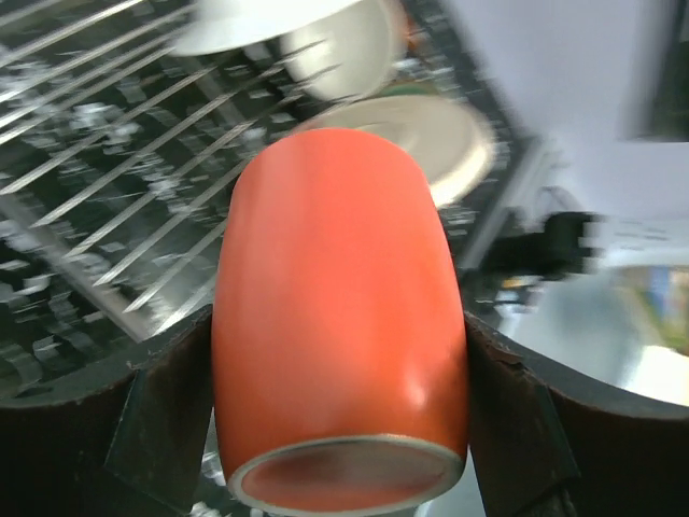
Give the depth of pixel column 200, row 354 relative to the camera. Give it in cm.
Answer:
11.9 cm.
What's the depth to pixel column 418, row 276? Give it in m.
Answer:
0.107 m.
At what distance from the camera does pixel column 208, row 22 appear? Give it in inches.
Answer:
12.3 in.
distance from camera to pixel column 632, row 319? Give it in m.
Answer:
0.933 m.
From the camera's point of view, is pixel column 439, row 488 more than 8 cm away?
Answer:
Yep.
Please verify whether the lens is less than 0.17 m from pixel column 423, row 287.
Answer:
Yep.
